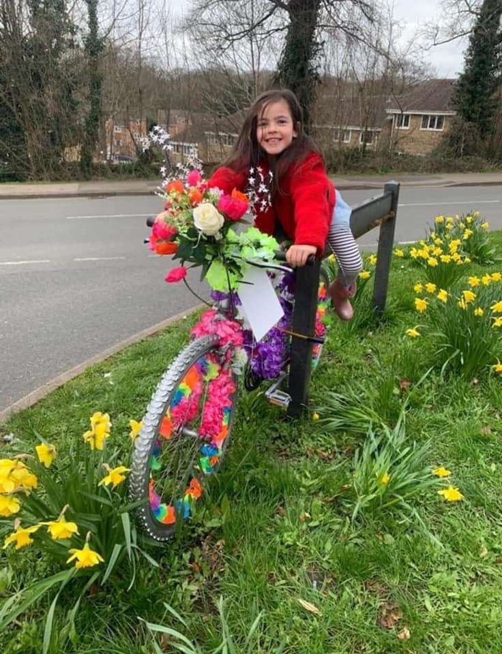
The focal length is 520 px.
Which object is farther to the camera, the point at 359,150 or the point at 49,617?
the point at 359,150

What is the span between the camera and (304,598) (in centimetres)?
182

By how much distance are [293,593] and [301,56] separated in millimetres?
19002

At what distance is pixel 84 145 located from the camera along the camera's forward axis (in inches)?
655

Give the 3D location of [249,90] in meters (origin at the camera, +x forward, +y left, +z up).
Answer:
(18.31, 0.06, 8.35)

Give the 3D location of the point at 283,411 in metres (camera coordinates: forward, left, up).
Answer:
(2.91, -0.18, -0.48)

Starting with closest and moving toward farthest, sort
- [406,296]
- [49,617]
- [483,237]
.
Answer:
[49,617] → [406,296] → [483,237]

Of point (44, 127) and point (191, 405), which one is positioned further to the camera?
point (44, 127)

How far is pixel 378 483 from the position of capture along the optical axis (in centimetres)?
217

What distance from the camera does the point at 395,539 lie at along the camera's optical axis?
6.68ft

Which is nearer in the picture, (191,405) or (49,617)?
(49,617)

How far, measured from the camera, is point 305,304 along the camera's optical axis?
98.6 inches

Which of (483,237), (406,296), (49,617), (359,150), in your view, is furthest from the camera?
(359,150)

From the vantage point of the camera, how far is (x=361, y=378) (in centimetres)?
328

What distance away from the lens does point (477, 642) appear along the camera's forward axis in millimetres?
1641

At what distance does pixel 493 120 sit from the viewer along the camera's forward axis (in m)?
22.4

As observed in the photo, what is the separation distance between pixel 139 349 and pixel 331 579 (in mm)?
2500

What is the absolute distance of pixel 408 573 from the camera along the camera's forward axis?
6.25 feet

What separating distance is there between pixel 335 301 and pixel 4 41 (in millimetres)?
16179

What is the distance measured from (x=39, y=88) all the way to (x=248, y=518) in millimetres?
17146

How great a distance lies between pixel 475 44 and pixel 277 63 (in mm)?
9493

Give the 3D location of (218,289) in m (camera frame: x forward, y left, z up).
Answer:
(2.10, 0.13, 0.15)

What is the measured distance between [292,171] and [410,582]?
172cm
